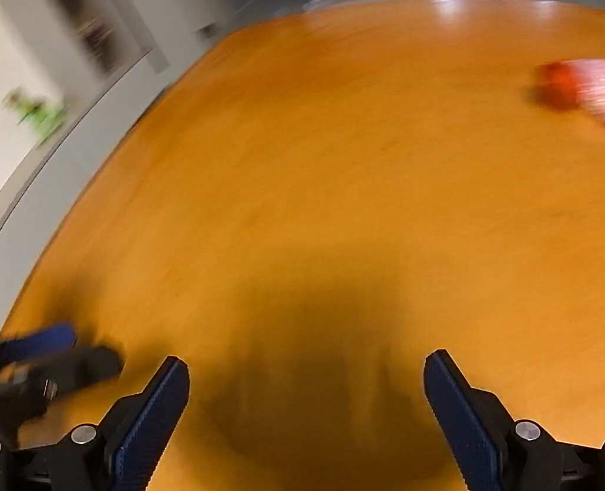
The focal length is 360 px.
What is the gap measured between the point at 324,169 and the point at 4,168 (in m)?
1.32

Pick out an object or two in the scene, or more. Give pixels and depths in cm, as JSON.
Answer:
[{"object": "red blob", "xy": [560, 86], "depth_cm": 20.8}, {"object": "wood table", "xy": [306, 221], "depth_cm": 24.4}]

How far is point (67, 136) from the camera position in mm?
975

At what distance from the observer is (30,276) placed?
33.7 centimetres

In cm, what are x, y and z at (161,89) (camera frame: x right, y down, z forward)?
(-60.8, -68.2, 138.0)

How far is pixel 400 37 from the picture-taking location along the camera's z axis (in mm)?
392

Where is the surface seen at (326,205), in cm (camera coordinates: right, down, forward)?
(1.6, -2.8, 24.8)

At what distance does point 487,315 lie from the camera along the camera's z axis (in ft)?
0.55

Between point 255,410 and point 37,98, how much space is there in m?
1.53

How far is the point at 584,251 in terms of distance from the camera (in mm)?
164

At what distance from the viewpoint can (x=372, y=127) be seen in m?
0.29

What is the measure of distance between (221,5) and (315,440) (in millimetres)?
3154

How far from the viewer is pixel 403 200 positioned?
229 mm

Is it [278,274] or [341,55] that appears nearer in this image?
[278,274]

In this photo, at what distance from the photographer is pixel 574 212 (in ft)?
0.59

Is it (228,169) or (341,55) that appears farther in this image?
(341,55)

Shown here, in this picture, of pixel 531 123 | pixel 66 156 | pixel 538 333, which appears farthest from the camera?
pixel 66 156

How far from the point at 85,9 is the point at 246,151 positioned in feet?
4.63
